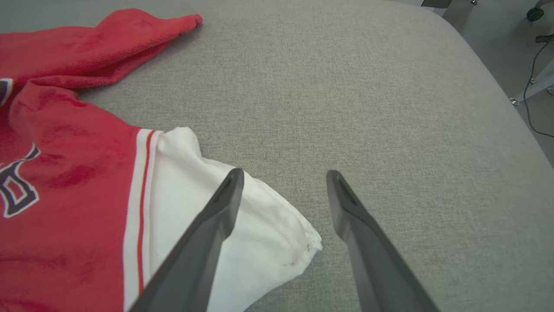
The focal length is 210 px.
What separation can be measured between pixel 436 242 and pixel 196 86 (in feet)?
0.75

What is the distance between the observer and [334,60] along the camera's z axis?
22.1 cm

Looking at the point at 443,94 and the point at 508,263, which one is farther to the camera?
the point at 443,94

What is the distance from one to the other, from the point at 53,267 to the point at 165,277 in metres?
0.13

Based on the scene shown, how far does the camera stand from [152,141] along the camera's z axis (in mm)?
158

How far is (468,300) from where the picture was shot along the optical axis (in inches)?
5.13

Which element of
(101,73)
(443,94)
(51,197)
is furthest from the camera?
(443,94)

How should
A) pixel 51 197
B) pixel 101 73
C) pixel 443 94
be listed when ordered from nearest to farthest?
1. pixel 51 197
2. pixel 101 73
3. pixel 443 94

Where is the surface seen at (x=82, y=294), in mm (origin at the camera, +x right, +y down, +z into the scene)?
(-114, 82, 118)

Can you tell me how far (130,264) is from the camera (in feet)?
0.42

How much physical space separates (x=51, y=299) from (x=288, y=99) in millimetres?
210

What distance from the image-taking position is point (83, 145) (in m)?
0.15

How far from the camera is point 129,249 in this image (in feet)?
0.43

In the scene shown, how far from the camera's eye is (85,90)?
186mm

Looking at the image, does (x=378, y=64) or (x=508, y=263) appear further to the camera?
(x=378, y=64)

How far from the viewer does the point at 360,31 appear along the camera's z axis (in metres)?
0.25

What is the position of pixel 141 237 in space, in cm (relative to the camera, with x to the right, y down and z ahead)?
(-8.6, 5.2, 13.4)

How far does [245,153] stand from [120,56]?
0.14m

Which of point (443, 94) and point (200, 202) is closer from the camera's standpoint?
point (200, 202)

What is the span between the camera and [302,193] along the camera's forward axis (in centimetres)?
15.5

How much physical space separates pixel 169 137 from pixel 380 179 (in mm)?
163

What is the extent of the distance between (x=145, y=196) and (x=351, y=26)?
0.922ft

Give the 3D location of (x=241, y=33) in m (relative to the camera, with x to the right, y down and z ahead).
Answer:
(-0.039, -0.136, 0.236)
